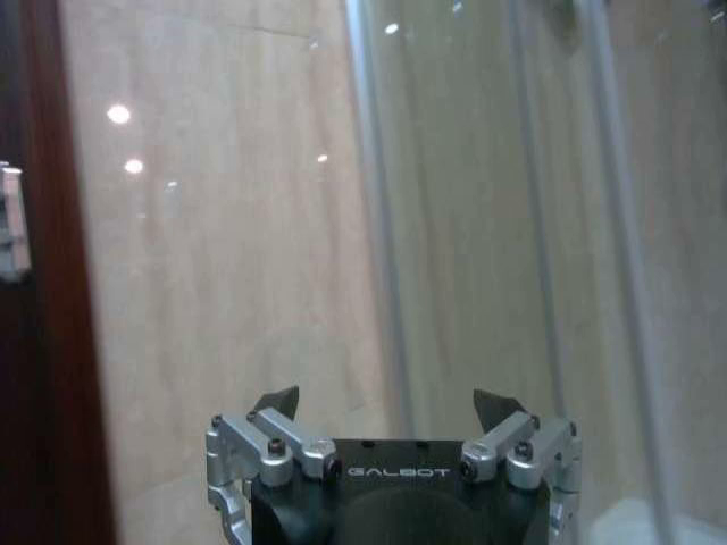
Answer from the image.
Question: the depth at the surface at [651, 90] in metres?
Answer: 1.054

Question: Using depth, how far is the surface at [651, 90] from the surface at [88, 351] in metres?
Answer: 1.404

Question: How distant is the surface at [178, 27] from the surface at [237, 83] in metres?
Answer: 0.114

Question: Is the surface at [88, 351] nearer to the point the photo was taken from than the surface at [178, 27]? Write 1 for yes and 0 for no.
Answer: 1

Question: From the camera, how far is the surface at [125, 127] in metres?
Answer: 0.600

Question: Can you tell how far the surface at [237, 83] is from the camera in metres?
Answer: 0.689

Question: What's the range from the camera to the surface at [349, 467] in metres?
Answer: 0.131

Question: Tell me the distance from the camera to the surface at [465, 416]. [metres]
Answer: 0.630

